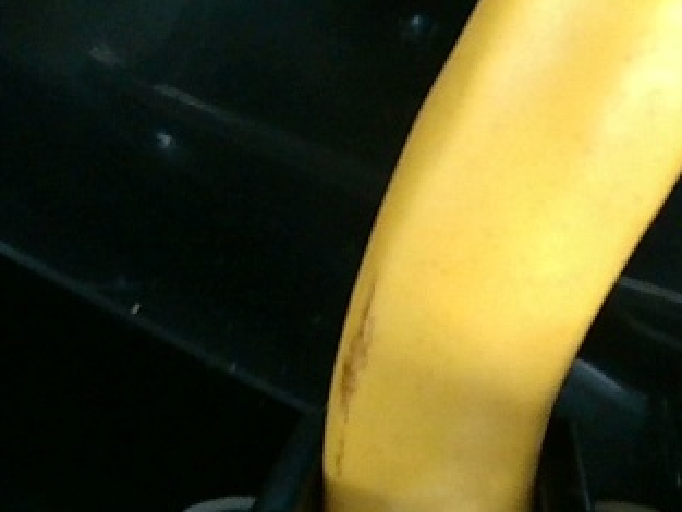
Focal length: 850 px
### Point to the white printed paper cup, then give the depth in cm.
This photo doesn't show any white printed paper cup.

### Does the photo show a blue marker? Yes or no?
no

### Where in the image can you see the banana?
x=547, y=275

